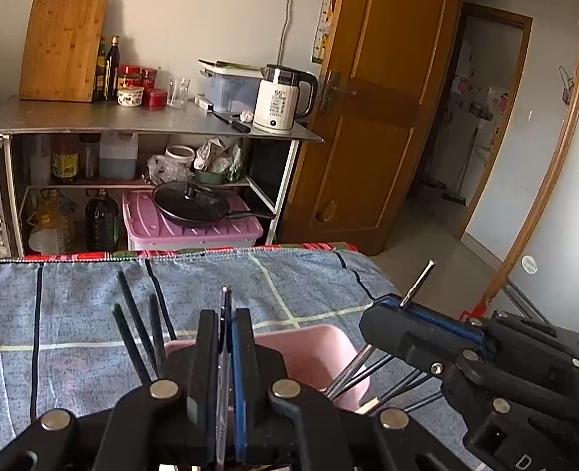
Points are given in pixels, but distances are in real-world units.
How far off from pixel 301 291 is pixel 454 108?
3.45m

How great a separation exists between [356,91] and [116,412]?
1504 mm

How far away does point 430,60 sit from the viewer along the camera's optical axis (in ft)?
4.91

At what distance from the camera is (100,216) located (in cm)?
133.6

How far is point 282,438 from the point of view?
68 millimetres

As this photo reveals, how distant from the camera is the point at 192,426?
0.227 feet

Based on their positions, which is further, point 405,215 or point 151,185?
point 405,215

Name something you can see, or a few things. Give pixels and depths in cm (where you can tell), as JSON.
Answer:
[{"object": "metal shelf rack", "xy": [142, 123], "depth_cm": 100.5}, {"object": "thin metal chopstick", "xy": [226, 296]}, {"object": "pink divided utensil holder", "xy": [319, 345], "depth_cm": 27.5}, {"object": "blue checked tablecloth", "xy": [0, 350], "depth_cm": 26.7}, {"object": "wooden door", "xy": [387, 66], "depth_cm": 138.9}]

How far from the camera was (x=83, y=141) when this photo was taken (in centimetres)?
114.8

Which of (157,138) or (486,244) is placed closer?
(157,138)

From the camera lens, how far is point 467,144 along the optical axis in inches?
139.82

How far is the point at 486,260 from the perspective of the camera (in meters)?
2.58

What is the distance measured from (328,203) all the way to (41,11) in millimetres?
1509

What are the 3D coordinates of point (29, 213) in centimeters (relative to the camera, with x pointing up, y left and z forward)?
(8.3, 99.5, 107.8)

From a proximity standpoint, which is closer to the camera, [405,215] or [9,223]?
[9,223]

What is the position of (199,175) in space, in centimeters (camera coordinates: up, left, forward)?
(25.8, 38.1, 145.2)

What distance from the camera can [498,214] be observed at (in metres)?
2.47

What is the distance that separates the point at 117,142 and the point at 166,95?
271 mm
